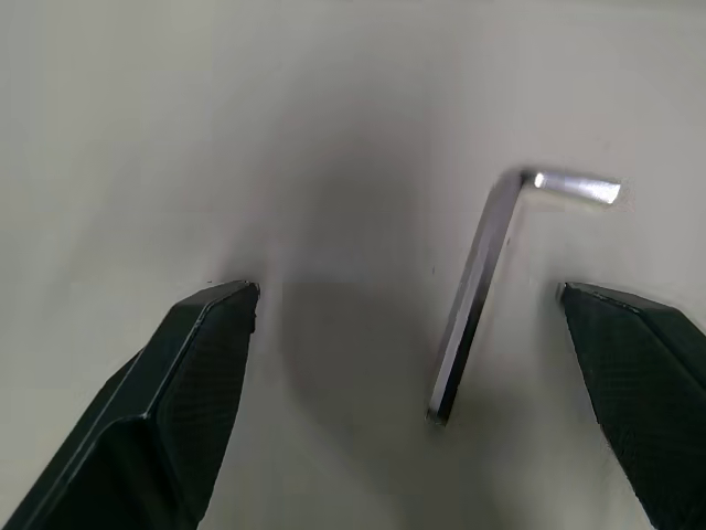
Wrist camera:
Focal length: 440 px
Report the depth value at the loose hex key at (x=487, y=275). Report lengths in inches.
Around 4.1 inches
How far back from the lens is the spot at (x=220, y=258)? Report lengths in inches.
Around 4.5 inches
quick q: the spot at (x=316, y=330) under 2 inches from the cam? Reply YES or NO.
NO
